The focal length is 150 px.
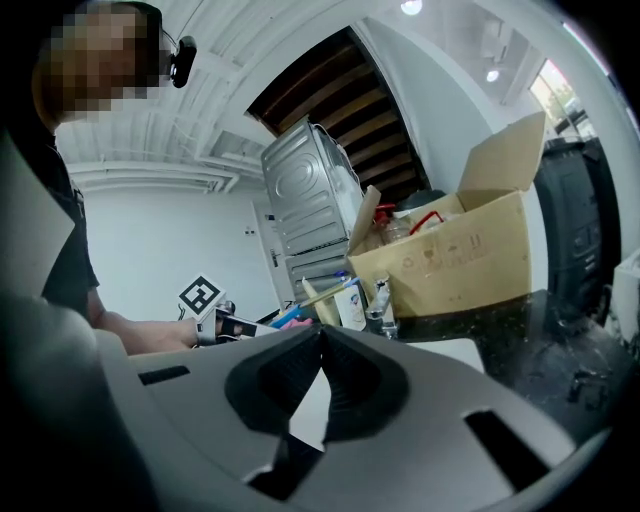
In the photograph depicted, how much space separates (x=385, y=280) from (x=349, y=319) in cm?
15.7

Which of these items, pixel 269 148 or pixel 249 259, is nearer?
pixel 269 148

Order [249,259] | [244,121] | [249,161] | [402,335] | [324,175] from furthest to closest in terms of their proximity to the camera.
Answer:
[249,259] > [249,161] > [244,121] > [324,175] > [402,335]

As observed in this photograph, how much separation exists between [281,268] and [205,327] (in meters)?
2.70

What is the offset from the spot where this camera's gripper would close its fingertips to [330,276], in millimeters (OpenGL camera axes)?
(59, -82, -740)

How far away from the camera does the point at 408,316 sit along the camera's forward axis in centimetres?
42.2

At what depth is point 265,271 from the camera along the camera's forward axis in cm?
249.1

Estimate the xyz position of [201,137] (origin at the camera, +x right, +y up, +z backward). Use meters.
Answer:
(-1.223, 1.178, -1.069)

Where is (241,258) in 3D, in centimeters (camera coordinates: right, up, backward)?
(-123.7, -9.1, -218.5)

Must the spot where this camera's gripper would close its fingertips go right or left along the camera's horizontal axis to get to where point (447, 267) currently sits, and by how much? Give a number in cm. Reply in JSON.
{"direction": "right", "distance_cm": 33.2}

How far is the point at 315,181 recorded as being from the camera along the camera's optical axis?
806 millimetres

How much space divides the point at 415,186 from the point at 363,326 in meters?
2.38

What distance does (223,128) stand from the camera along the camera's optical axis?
3.759 ft

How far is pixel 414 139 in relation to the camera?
61.18 inches

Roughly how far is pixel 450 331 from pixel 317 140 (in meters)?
1.06

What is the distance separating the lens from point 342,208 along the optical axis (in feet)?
2.57

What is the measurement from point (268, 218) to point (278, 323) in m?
2.87

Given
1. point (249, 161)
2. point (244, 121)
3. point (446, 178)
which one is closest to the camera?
point (446, 178)

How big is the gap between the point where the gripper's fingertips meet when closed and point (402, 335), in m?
0.38

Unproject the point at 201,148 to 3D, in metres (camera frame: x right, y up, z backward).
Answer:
(-1.305, 1.137, -1.189)

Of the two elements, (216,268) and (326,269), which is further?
(216,268)

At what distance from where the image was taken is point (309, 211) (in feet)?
2.79

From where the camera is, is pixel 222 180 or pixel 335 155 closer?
pixel 335 155

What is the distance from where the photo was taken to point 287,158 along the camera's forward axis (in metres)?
0.88

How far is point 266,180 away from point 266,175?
39mm

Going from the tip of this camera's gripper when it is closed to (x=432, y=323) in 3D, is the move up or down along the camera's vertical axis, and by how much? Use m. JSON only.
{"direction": "down", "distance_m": 0.144}

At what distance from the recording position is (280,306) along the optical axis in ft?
8.36
